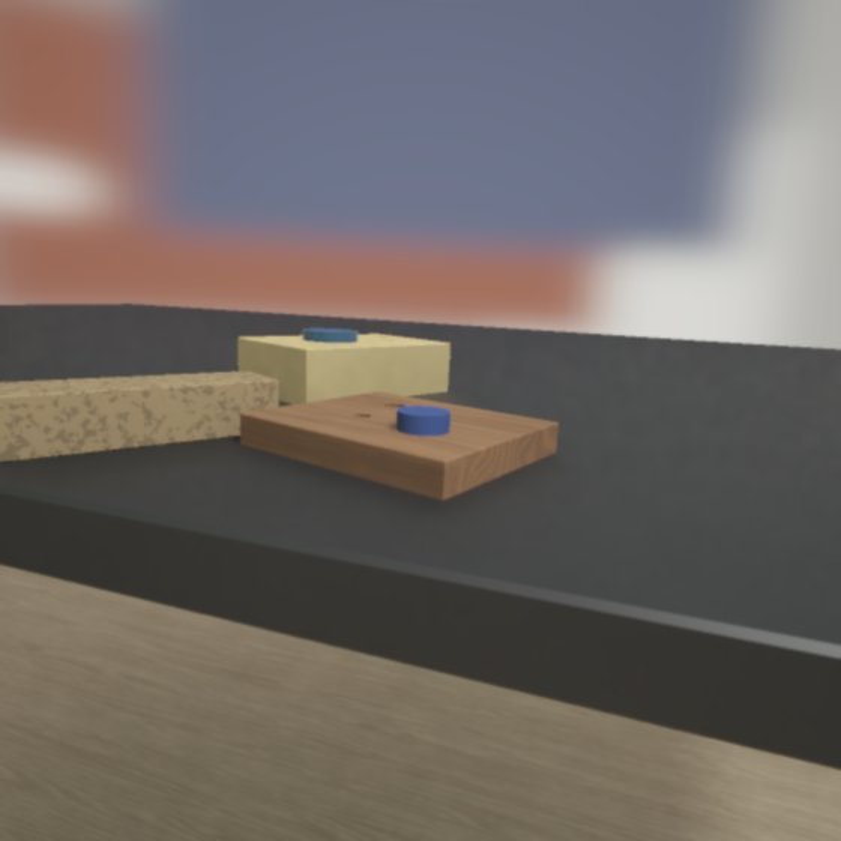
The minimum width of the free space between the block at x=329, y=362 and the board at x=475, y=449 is 1.6 inches.
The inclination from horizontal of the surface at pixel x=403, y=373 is 90°.
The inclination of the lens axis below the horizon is 12°.
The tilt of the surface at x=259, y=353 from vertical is 0°.
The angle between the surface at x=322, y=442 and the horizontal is 89°.
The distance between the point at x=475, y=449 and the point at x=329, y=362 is 6.6 inches.
